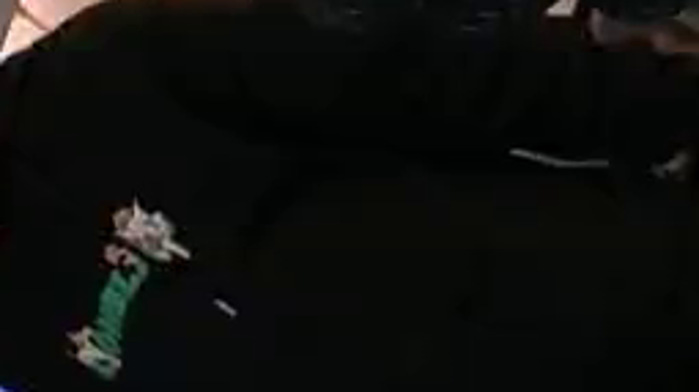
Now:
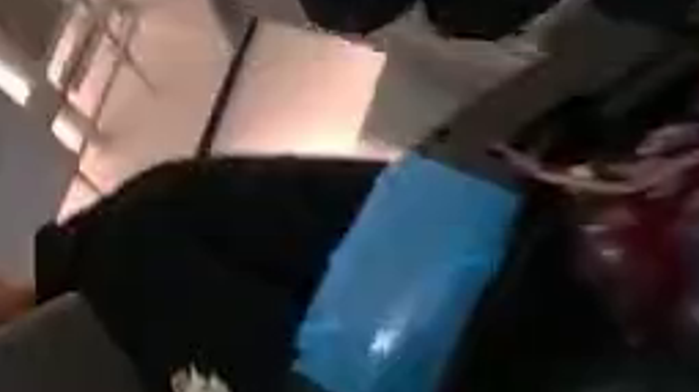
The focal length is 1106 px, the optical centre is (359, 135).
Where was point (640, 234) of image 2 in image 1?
moved
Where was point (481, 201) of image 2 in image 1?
moved
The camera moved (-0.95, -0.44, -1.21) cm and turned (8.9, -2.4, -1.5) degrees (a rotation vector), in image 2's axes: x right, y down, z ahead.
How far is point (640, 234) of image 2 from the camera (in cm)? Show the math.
In image 1: it moved, so can't triangulate
Estimated depth ~ 17.9 cm
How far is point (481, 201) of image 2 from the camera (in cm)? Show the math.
In image 1: it moved, so can't triangulate
Estimated depth ~ 19.3 cm
